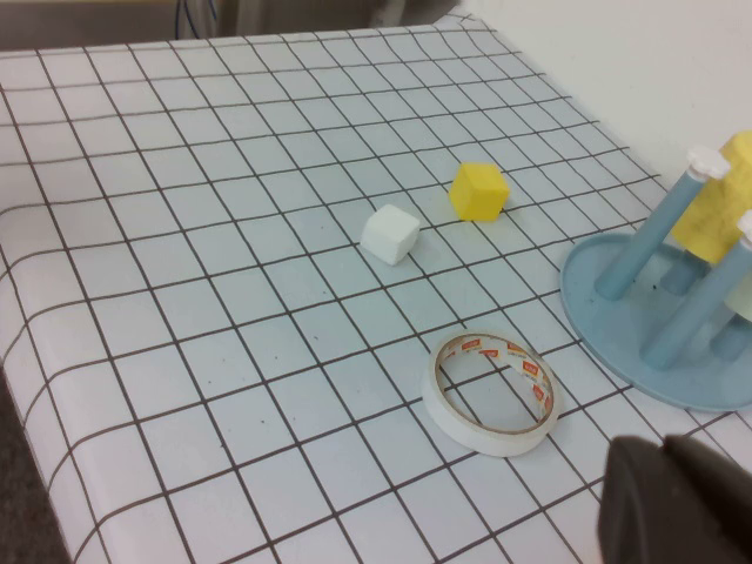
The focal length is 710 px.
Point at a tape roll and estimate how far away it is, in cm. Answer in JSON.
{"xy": [484, 440], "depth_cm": 43.1}
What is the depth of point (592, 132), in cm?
75.1
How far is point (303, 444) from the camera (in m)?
0.416
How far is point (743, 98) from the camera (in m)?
0.665
